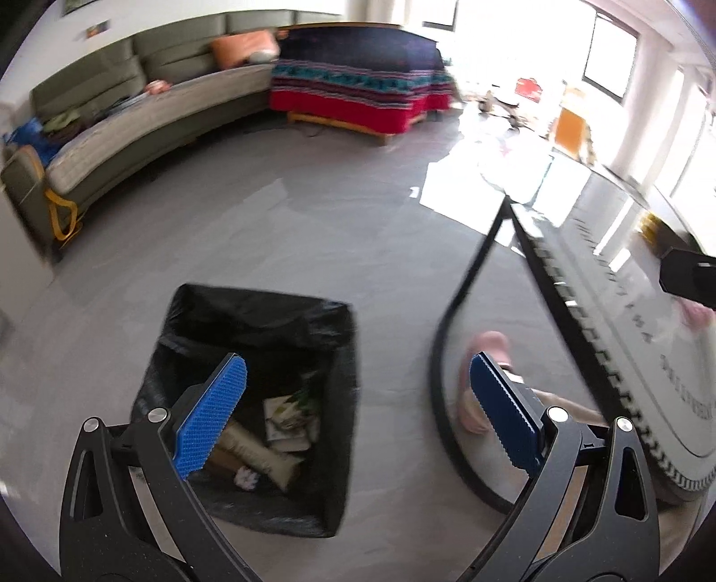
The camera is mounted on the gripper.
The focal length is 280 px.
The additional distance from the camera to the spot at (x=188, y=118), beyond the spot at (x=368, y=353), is 37.9 cm.
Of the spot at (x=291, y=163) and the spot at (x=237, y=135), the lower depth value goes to the spot at (x=291, y=163).
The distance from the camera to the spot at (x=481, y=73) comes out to 243.0 cm.
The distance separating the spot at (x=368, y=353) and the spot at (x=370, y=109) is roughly 116.8 cm.
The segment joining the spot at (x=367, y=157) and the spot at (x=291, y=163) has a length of 36.0 cm.
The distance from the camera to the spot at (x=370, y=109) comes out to 116.6 cm.
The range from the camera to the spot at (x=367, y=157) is 122.0 cm.
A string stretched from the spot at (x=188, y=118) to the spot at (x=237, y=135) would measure 41.0 cm.
